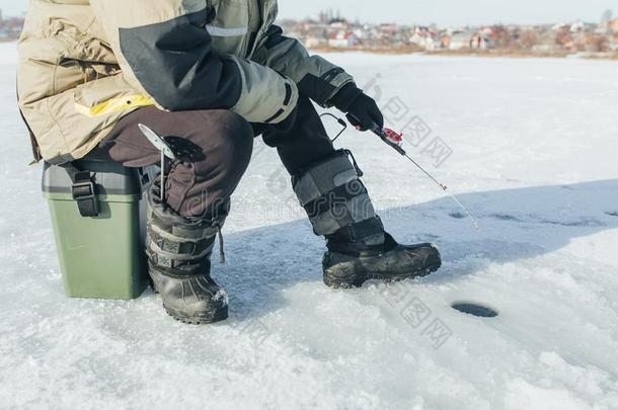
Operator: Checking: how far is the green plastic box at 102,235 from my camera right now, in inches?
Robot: ~86.4 in
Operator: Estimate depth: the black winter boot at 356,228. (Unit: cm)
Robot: ~235.1 cm
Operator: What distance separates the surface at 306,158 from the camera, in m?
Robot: ~2.362 m
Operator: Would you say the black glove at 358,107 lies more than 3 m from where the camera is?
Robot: no
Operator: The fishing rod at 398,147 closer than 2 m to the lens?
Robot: no
